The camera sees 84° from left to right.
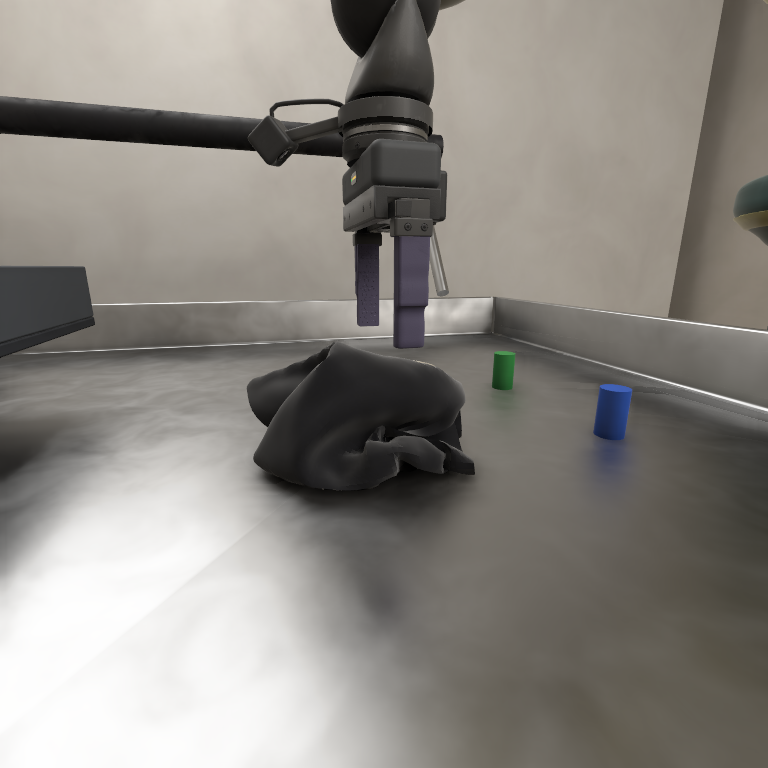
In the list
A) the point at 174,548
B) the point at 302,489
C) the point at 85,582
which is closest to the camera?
the point at 85,582

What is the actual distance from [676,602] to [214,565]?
22.4cm

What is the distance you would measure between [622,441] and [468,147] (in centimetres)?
170.4

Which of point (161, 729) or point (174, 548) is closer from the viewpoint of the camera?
point (161, 729)

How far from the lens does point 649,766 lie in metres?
0.131

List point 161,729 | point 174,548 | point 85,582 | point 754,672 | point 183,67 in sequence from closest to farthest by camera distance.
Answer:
point 161,729 → point 754,672 → point 85,582 → point 174,548 → point 183,67

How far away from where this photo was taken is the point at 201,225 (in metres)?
1.550

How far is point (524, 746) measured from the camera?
0.137m

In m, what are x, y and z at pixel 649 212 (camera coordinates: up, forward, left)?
(0.826, 2.046, -1.279)

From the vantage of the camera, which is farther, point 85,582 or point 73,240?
point 73,240

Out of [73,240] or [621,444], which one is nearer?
[621,444]

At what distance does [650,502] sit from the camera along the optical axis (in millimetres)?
279

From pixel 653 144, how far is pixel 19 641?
256.8 centimetres

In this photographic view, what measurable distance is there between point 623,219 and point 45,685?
241.9cm

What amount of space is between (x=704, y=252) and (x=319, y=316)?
2.307 meters

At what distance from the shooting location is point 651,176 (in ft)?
6.558

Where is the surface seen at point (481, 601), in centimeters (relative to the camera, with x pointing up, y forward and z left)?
(-10.1, 19.6, -4.5)

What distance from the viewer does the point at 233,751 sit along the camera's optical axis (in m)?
0.135

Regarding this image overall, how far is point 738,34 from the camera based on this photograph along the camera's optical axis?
6.521 ft

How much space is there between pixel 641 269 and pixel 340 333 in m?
1.897

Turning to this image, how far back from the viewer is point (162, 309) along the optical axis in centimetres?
79.4

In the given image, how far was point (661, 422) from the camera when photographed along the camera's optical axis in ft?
1.392

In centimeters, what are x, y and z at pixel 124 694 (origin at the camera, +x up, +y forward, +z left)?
(-11.2, 15.3, 9.4)
